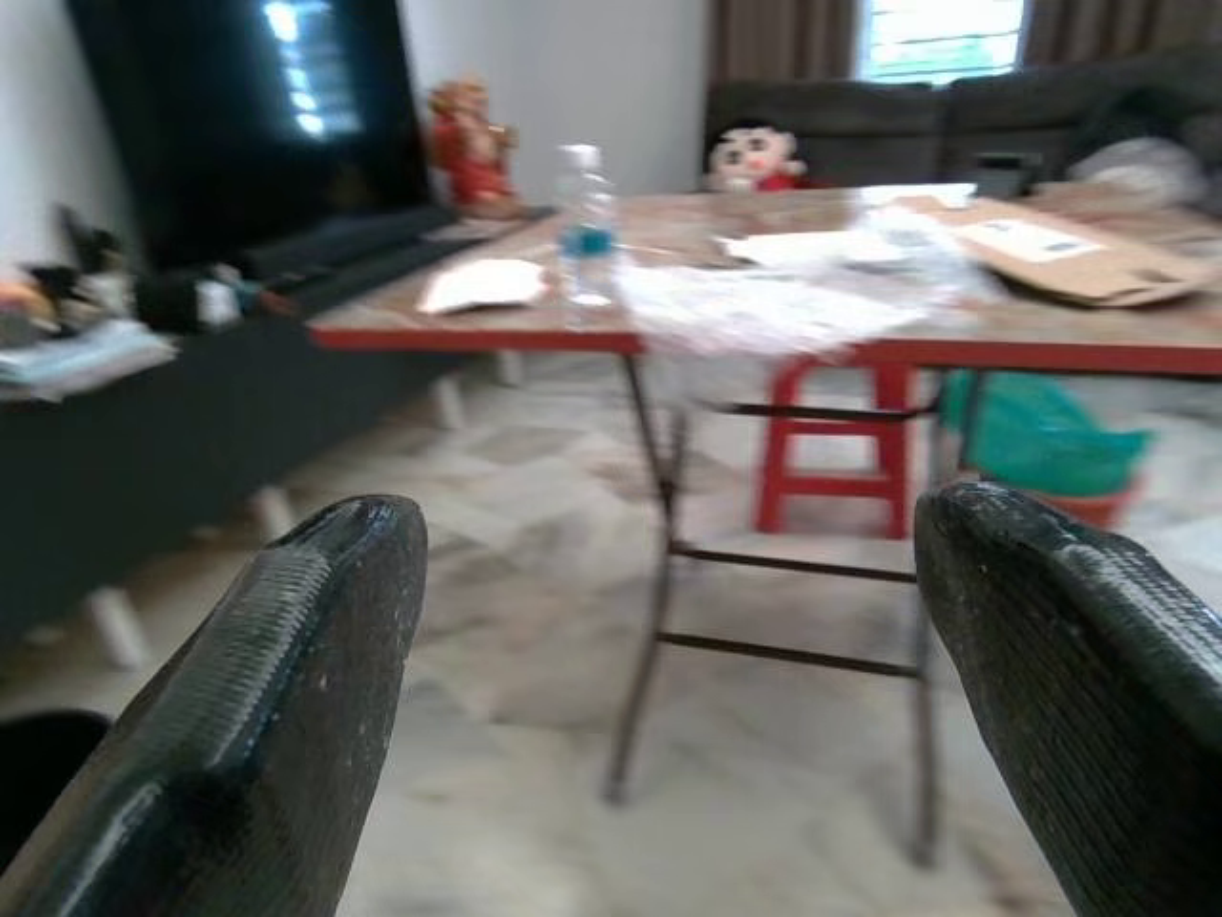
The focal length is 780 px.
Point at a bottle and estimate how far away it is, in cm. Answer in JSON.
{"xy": [587, 195], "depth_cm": 69.0}
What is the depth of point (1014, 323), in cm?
57.6
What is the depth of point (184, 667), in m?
0.061
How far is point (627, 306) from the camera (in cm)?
65.3
